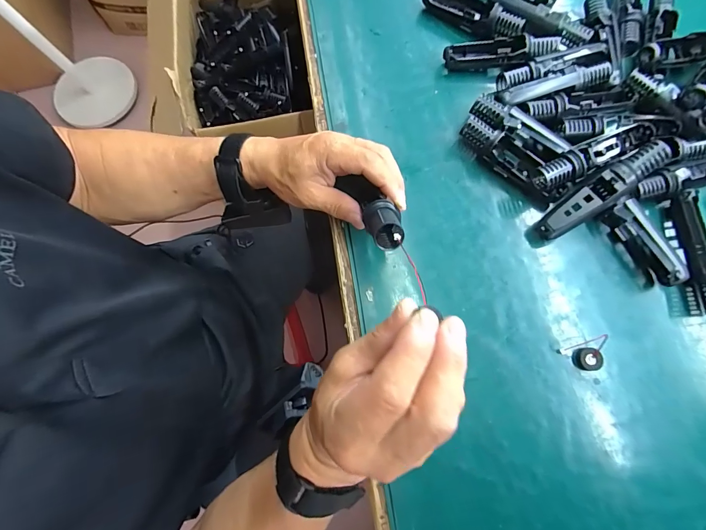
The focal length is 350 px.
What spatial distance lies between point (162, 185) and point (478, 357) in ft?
1.157

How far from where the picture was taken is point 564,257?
0.355 m

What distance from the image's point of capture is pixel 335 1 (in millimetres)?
451

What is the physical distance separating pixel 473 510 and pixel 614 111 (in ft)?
1.352

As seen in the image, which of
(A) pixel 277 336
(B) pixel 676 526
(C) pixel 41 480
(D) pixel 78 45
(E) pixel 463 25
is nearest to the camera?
(C) pixel 41 480

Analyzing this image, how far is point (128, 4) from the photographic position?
4.055ft

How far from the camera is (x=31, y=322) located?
0.667 feet

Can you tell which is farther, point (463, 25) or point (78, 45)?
point (78, 45)

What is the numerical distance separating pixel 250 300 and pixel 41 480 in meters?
0.358

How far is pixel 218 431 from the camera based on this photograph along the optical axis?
37.5cm

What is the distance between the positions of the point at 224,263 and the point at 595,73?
51.1cm

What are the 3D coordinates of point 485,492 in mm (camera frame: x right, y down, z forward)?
(115, 198, 306)

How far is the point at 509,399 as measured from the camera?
0.323 metres

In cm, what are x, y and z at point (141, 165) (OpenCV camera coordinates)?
(-20.6, -9.7, 34.3)

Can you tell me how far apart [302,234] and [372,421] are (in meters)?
0.494

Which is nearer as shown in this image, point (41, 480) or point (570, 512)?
point (41, 480)

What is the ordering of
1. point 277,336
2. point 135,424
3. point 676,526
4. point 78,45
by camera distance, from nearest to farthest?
1. point 135,424
2. point 676,526
3. point 277,336
4. point 78,45

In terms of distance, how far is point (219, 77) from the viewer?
2.067ft

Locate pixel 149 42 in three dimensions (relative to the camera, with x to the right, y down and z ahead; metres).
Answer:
(-0.788, -0.862, 1.366)

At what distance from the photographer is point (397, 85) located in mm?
406

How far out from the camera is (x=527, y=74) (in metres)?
0.382

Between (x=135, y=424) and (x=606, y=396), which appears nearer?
(x=135, y=424)

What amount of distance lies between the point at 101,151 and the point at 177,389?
0.771 ft
